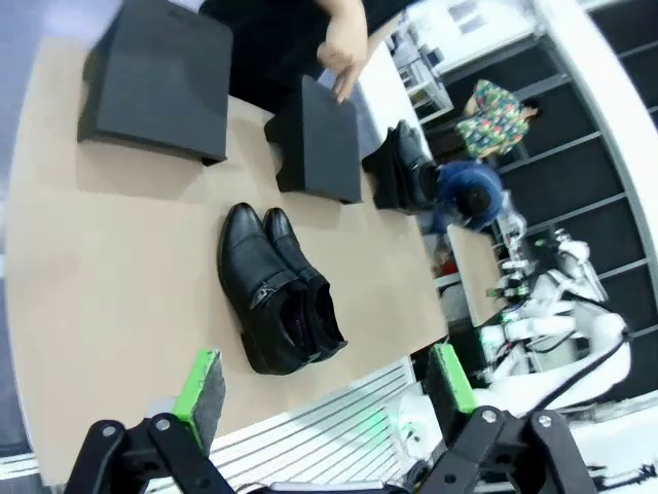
I need to know: is the surface at (487,149) over 60 inches from the camera? True or false?
Answer:
true
Tell me the depth offset from the surface at (92,463) to the surface at (315,358). In inches, please.
Answer:
17.9 inches
depth from camera for the surface at (610,147)
In inches, please.
Answer:
123.5 inches
the depth at the surface at (553,450), in inches?
Answer:
3.2 inches
Could you estimate how far the surface at (94,230) is from the camera, in inches?
Answer:
15.6 inches
Find the real distance, not the image one, between the surface at (553,450) and the surface at (563,85). In inches, please.
Answer:
188.8 inches
